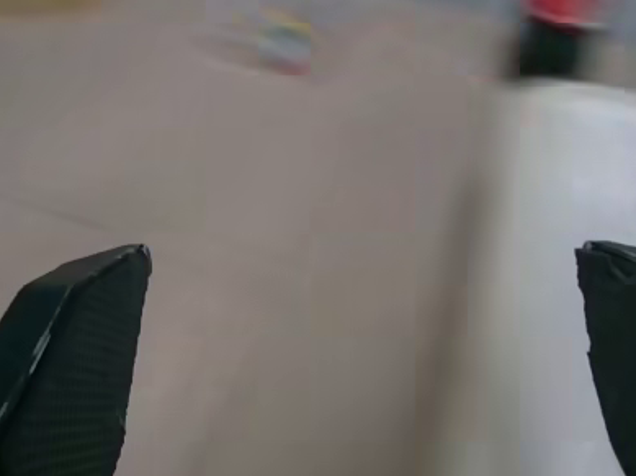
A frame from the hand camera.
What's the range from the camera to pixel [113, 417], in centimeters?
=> Roughly 8.3 cm
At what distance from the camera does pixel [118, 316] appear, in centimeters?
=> Roughly 8.7 cm
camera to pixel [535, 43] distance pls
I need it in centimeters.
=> Roughly 45.8 cm
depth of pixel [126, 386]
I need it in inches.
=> Roughly 3.5 in
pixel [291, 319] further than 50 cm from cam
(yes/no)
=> No
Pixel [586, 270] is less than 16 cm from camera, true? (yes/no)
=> Yes
